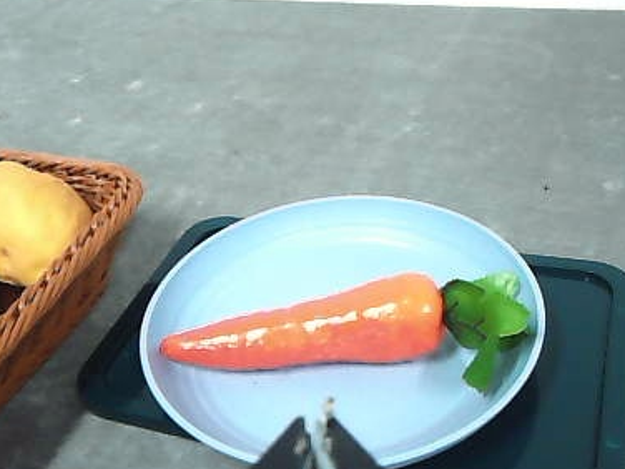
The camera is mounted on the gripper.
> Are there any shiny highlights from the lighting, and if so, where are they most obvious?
Yes, bright glossy highlights show along the upper side of the orange body of the item on the plate.
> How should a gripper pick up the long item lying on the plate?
Close the jaws gently across the middle of its body, keeping clear of the plate's rim.
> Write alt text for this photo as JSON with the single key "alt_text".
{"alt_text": "A glossy orange carrot with green leaves on a pale blue plate, with a dark tray beneath and a wicker basket holding a yellow item to the left."}
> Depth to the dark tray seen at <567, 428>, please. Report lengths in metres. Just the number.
0.325
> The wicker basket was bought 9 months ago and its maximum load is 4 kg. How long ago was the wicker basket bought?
9 months ago
